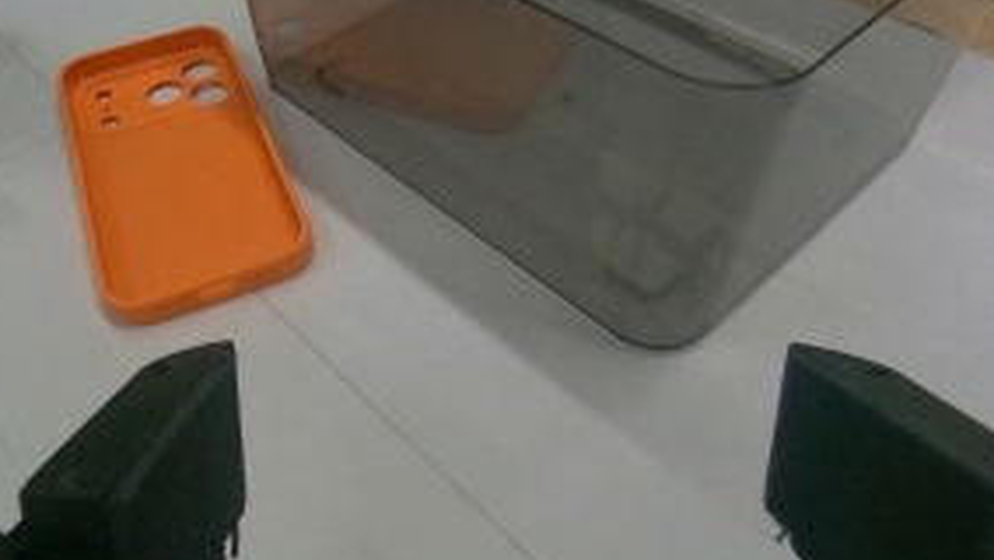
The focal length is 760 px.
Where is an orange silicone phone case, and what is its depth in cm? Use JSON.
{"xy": [194, 211], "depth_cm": 28.9}
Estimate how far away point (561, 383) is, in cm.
23.8
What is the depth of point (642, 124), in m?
0.179
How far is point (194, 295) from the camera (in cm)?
25.8
